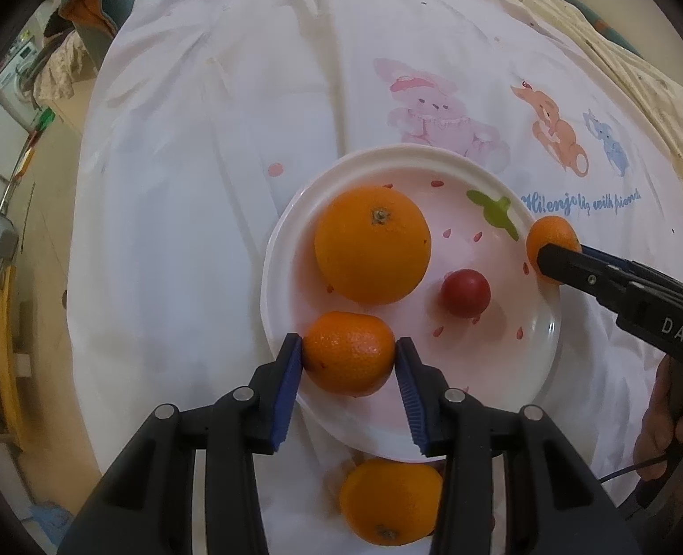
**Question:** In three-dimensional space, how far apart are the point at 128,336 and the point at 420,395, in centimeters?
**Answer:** ~14.9 centimeters.

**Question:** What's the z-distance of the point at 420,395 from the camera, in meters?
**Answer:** ~0.078 meters.

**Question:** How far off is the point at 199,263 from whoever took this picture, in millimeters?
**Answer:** ~146 millimeters.

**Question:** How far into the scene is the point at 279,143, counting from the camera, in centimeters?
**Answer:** ~17.3 centimeters.

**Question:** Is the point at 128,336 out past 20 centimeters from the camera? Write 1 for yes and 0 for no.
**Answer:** 0

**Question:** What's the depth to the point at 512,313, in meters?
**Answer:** ~0.166 meters.

